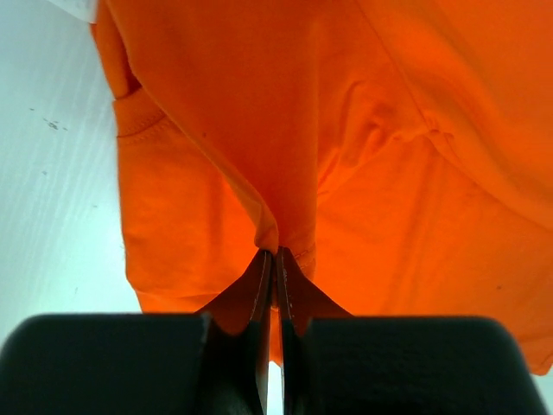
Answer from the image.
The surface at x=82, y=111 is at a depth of 0.188m.
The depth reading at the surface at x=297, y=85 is 0.179m.
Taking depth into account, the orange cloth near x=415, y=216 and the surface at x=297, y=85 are 0.143m apart.
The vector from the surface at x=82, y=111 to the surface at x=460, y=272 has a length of 0.320m.
